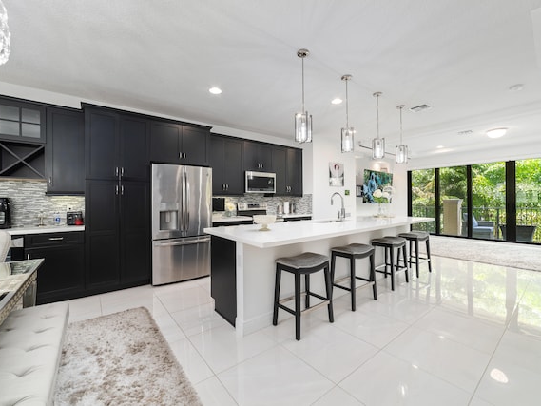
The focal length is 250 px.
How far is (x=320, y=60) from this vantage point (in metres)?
2.54

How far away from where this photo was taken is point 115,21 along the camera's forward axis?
2.00m

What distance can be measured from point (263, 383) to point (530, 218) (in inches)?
321

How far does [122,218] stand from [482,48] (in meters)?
4.55

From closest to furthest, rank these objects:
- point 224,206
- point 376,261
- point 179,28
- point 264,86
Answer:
1. point 179,28
2. point 264,86
3. point 376,261
4. point 224,206

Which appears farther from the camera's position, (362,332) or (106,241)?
(106,241)

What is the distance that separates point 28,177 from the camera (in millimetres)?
3183

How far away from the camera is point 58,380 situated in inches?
67.5

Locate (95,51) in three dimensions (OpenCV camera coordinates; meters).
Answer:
(-1.65, -1.43, 2.39)

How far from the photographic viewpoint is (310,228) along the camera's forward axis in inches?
106

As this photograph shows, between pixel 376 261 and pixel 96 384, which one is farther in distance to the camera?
pixel 376 261

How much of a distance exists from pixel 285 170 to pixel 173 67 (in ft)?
10.8

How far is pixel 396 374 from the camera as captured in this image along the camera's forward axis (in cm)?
172

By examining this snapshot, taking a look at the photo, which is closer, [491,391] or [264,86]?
[491,391]

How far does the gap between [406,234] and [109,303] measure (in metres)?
4.19

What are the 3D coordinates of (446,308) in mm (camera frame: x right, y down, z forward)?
(1956, 1172, 2736)

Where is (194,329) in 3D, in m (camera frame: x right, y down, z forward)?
(-0.72, 1.21, 2.40)

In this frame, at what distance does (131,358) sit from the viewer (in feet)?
6.38

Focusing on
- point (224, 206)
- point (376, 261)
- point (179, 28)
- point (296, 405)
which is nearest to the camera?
point (296, 405)

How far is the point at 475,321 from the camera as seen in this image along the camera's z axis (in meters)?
2.43

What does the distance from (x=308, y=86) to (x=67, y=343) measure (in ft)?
11.8

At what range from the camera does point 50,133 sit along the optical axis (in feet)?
10.5

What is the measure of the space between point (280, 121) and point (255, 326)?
343 centimetres
